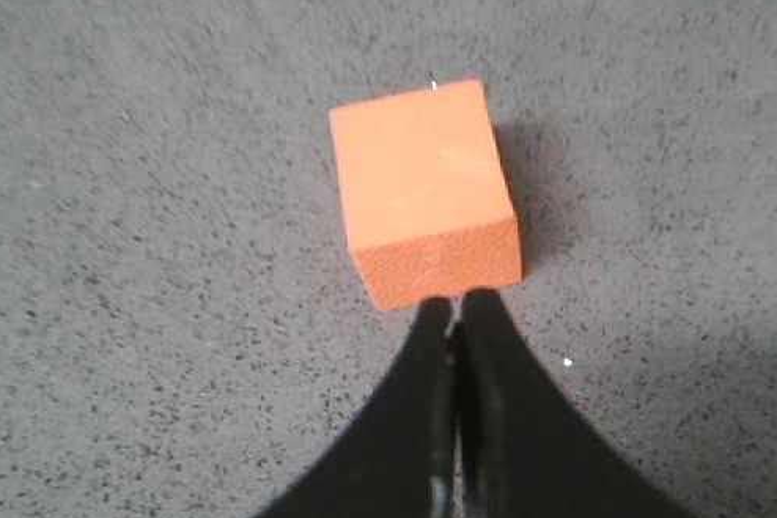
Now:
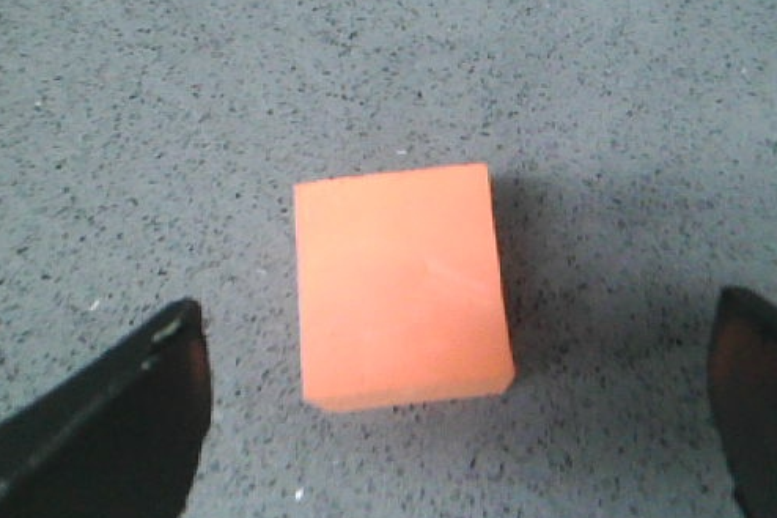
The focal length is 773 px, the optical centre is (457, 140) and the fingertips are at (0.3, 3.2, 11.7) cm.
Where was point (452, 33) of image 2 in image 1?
[453, 27]
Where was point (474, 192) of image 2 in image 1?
[471, 99]
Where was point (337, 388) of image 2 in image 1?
[375, 241]
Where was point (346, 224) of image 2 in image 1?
[372, 131]
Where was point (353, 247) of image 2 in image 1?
[379, 146]
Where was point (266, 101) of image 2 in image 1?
[306, 93]
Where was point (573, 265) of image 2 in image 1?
[571, 182]
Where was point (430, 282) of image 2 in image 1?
[442, 162]
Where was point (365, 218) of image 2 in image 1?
[387, 125]
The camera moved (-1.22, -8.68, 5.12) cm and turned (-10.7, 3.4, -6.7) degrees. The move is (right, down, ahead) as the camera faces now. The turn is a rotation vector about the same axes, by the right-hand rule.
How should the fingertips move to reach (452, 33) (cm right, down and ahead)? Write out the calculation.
Same point in image 1: (453, 27)
Lens distortion: small
Corrected for the turn = (453, 27) rotated by (10.7, -3.4, 6.7) degrees = (428, -129)
Disparity in y = -129 - 33 = -162 px
Pixels from centre = -129 - 140 = -269 px
Depth = (focal length * move down - pixels from centre * move ahead) / disparity = (773 * (-8.68) - (-269) * 5.12) / (-162) = (-6709.64 - (-1377.28)) / (-162) = -5332.36 / (-162) = 32.9 cm
Right of the camera = (x - centre x) * depth / focal length = (452 - 457) * 32.9 / 773 = -0.2 cm
Down from the camera = (y - centre y) * depth / focal length = (33 - 140) * 32.9 / 773 = -4.6 cm
Offset = (right, down, depth) - fingertips = (-0.2, -4.6, 32.9) - (0.3, 3.2, 11.7) = (-0.5, -7.8, 21.2) cm
Between the fingers? no
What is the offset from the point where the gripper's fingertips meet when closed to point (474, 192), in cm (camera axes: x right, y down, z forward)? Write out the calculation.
Same point in image 1: (471, 99)
Lens distortion: small
Corrected for the turn = (471, 99) rotated by (10.7, -3.4, 6.7) degrees = (438, -49)
Disparity in y = -49 - 192 = -241 px
Pixels from centre = -49 - 140 = -189 px
Depth = (focal length * move down - pixels from centre * move ahead) / disparity = (773 * (-8.68) - (-189) * 5.12) / (-241) = (-6709.64 - (-967.68)) / (-241) = -5741.96 / (-241) = 23.8 cm
Right of the camera = (x - centre x) * depth / focal length = (474 - 457) * 23.8 / 773 = 0.5 cm
Down from the camera = (y - centre y) * depth / focal length = (192 - 140) * 23.8 / 773 = 1.6 cm
Offset = (right, down, depth) - fingertips = (0.5, 1.6, 23.8) - (0.3, 3.2, 11.7) = (0.2, -1.6, 12.1) cm
Between the fingers? no
